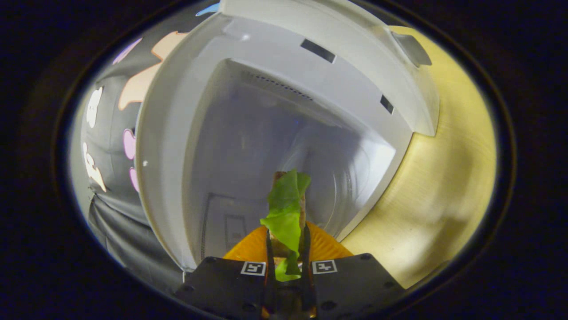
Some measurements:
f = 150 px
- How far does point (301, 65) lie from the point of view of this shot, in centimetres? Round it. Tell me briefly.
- I'd say 7 centimetres.
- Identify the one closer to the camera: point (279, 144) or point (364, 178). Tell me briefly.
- The closer one is point (364, 178).
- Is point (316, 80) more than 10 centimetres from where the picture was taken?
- no
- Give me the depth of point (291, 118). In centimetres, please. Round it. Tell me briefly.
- The depth is 27 centimetres.
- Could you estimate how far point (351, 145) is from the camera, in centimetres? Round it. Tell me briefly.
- 18 centimetres or so.
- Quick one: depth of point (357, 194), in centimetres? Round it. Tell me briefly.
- The camera is 16 centimetres from point (357, 194).
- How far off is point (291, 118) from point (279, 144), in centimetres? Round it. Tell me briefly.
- About 7 centimetres apart.
